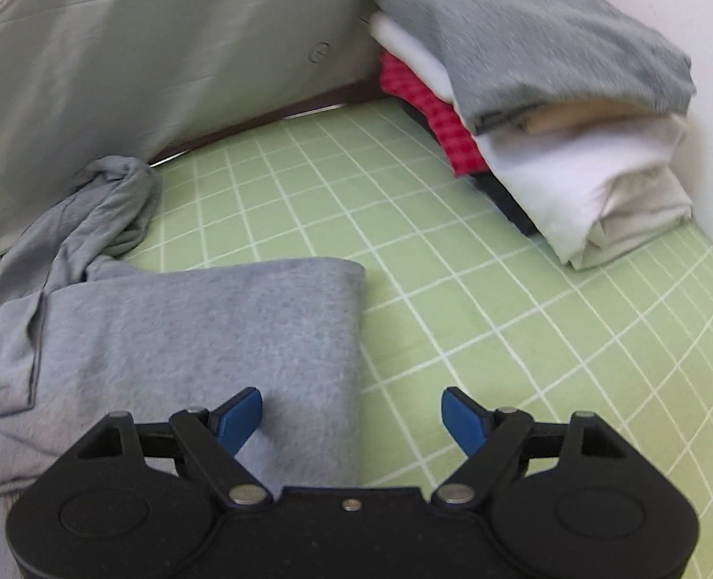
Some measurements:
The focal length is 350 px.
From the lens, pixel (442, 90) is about 25.3 centimetres away.
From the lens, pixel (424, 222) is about 26.0 centimetres away.
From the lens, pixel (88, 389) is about 16.3 centimetres away.
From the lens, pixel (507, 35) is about 17.3 centimetres away.
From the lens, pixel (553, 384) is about 16.9 centimetres away.
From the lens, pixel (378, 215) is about 26.8 centimetres away.
